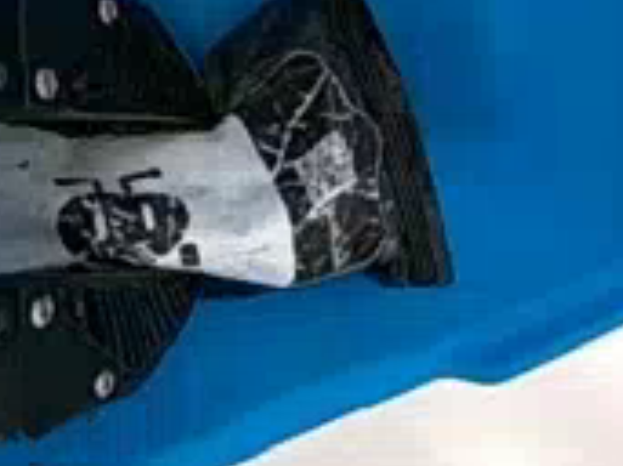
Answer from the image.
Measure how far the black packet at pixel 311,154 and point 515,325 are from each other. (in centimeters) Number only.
7
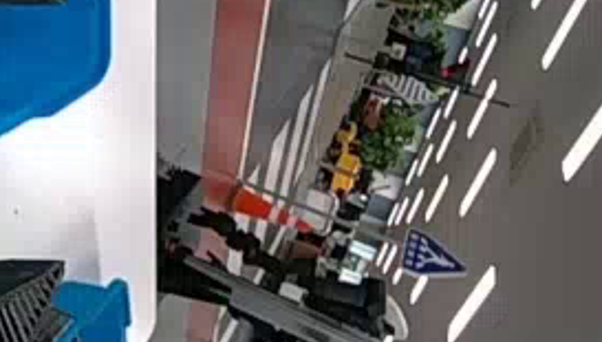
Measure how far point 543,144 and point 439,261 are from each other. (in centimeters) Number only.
234
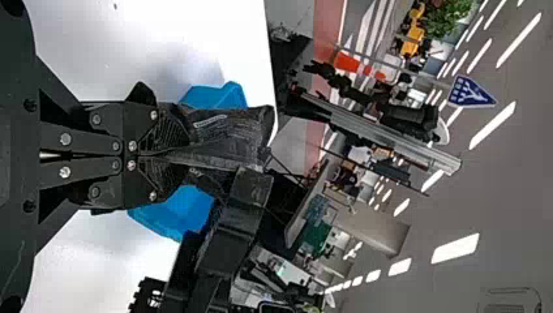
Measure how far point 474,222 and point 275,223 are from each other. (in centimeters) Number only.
300
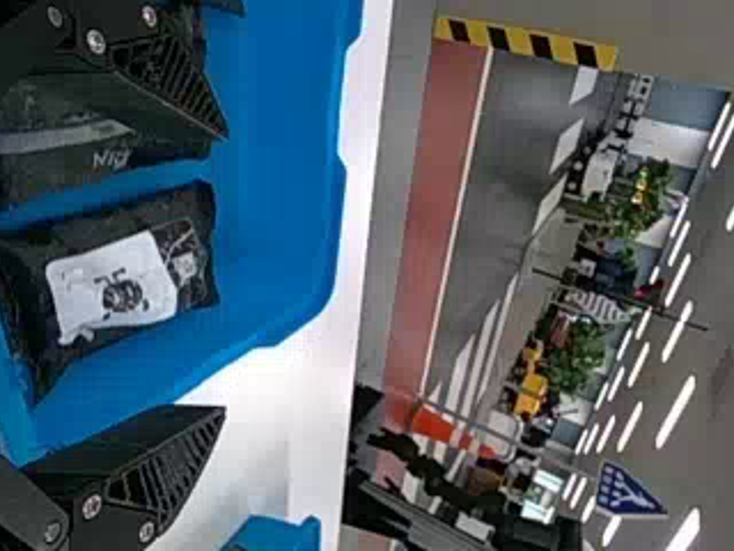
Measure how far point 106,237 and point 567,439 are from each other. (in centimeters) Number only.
1188
